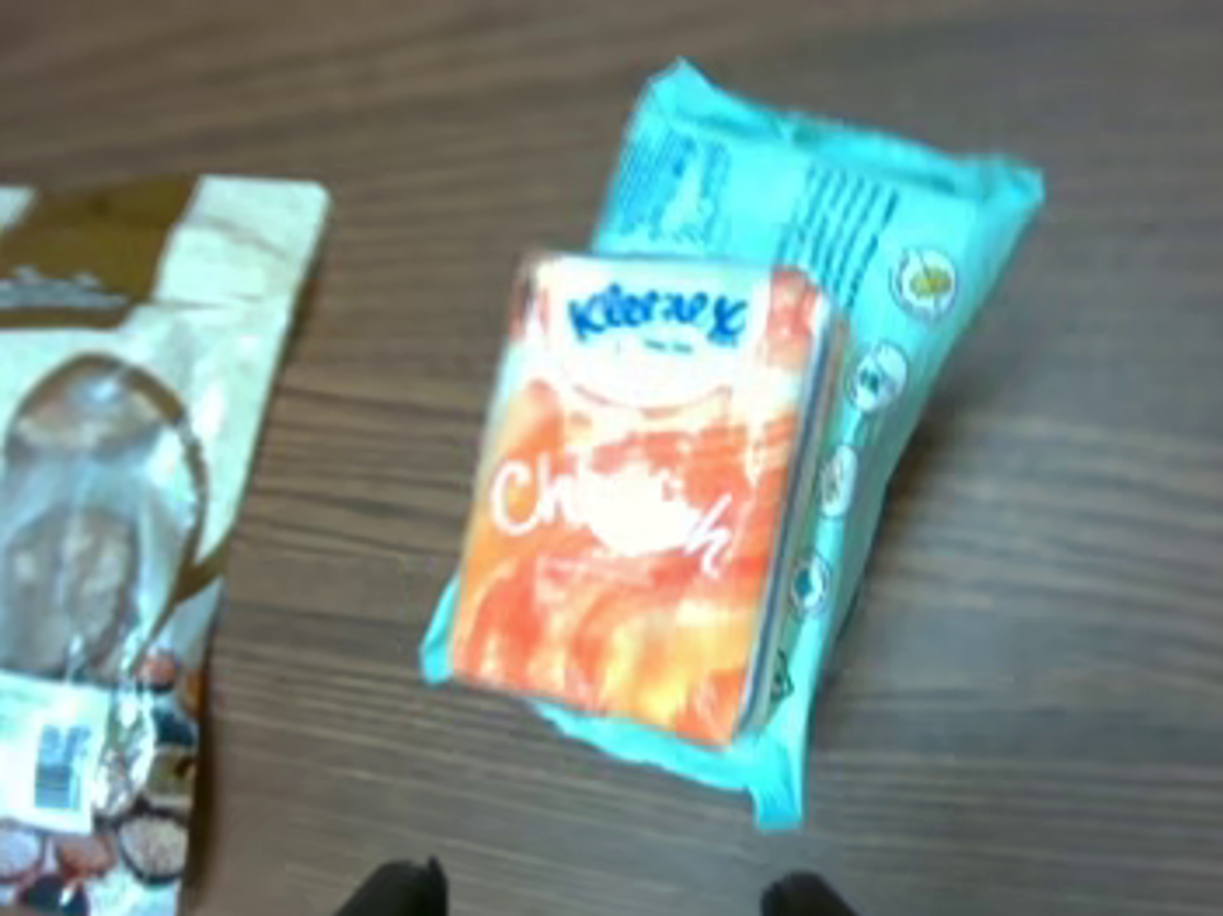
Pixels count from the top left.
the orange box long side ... 0.074 metres
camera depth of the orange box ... 0.181 metres
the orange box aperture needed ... 0.052 metres
